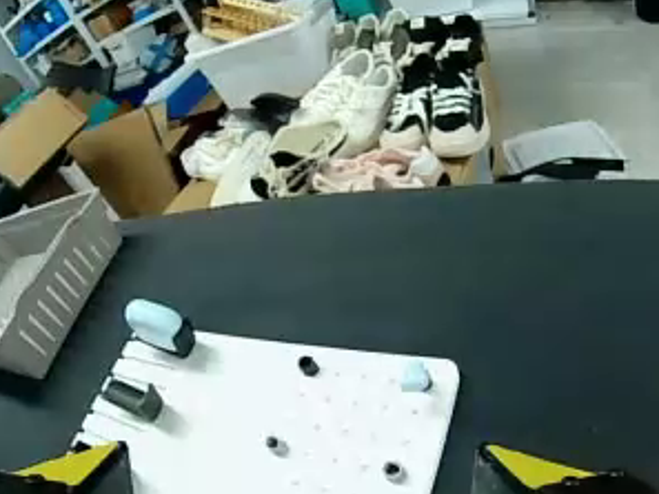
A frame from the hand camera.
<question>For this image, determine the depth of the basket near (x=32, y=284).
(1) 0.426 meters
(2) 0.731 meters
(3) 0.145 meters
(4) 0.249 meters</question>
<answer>1</answer>
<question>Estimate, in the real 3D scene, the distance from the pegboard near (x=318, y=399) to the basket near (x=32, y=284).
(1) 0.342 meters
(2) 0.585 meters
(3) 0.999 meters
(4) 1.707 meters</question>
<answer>1</answer>
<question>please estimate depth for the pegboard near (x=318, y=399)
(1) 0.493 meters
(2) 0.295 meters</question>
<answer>2</answer>
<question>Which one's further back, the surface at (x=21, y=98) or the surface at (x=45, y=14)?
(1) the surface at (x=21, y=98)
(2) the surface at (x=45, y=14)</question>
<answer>2</answer>
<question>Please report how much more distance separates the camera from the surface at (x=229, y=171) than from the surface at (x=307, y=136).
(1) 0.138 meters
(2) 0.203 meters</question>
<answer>1</answer>
